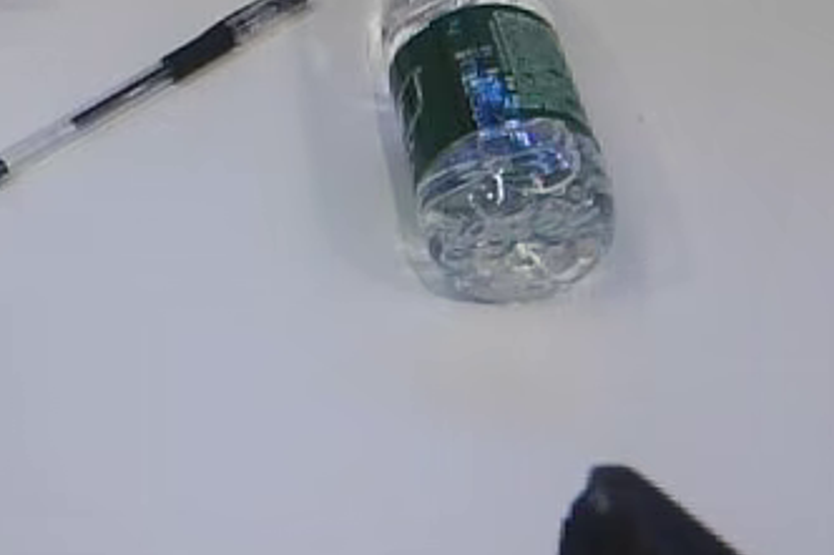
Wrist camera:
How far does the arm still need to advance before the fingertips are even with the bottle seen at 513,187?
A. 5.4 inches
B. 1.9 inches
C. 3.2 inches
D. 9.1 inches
D
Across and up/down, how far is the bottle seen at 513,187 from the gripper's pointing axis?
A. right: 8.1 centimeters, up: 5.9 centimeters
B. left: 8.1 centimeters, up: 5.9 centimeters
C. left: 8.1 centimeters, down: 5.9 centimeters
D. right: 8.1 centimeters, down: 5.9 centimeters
D
